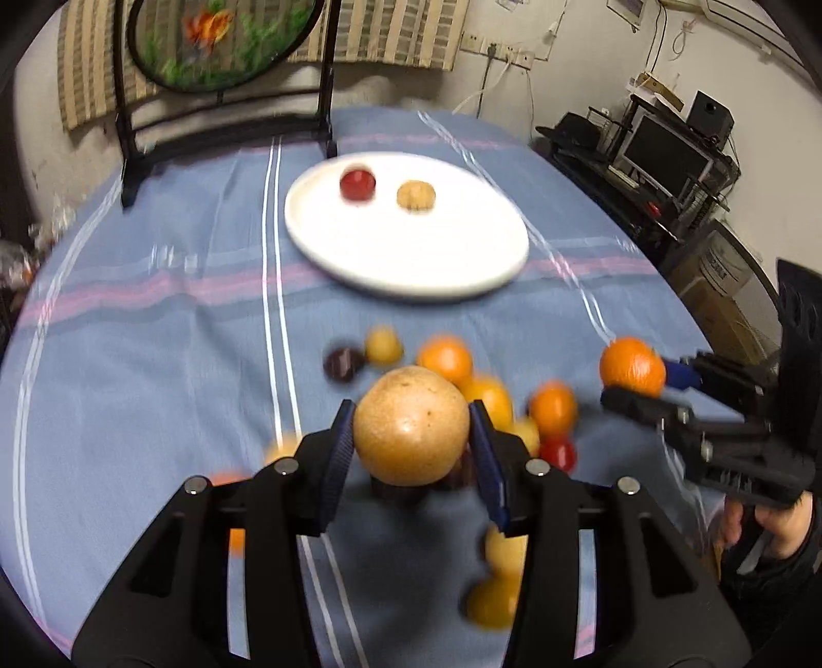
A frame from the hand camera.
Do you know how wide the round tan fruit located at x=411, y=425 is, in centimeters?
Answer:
4.1
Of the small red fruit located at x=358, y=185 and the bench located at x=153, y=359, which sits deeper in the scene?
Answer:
small red fruit
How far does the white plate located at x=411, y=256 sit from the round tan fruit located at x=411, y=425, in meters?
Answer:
0.225
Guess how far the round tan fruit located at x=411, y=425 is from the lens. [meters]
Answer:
0.099
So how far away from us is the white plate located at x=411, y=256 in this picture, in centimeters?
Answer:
30.1
